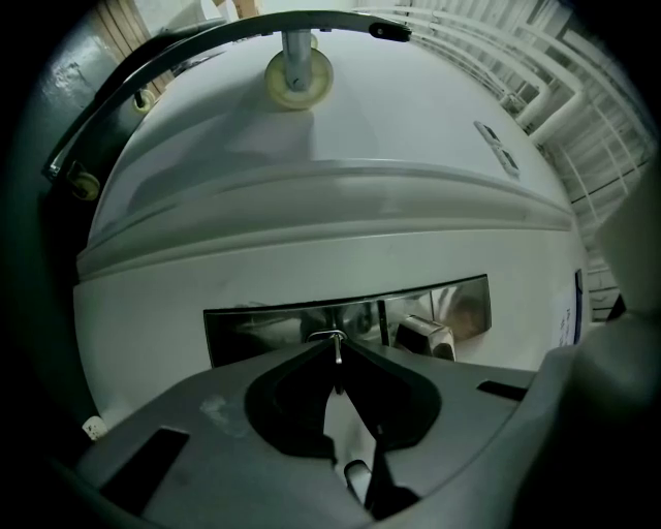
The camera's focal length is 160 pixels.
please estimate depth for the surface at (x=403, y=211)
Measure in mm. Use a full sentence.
From the viewpoint of this photo, the surface at (x=403, y=211) is 170 mm away.
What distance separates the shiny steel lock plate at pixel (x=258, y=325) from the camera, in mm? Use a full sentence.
In this image, the depth of the shiny steel lock plate at pixel (x=258, y=325) is roughly 128 mm.
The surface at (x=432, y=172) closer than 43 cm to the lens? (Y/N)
Y
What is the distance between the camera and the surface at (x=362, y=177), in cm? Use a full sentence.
The range from the camera to the surface at (x=362, y=177) is 18.0 cm.
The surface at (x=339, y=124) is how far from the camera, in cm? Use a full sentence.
In camera coordinates, the surface at (x=339, y=124) has a depth of 22.4 cm.
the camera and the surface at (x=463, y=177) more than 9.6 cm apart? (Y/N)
Y
